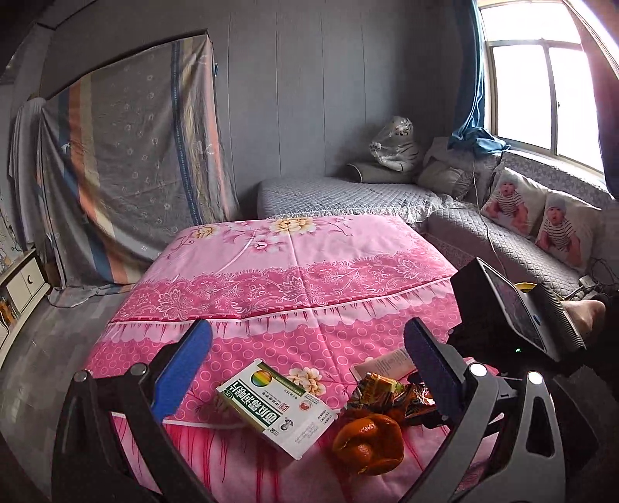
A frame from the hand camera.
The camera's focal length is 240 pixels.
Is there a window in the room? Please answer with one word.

Yes

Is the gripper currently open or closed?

The gripper is open.

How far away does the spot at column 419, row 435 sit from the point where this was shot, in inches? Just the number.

6.8

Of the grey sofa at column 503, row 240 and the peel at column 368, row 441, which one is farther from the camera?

grey sofa

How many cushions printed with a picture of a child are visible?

Two cushions printed with a picture of a child are visible.

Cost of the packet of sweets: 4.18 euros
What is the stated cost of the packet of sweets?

The stated cost of the packet of sweets is 4.18 euros.

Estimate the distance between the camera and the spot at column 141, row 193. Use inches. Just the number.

48.2

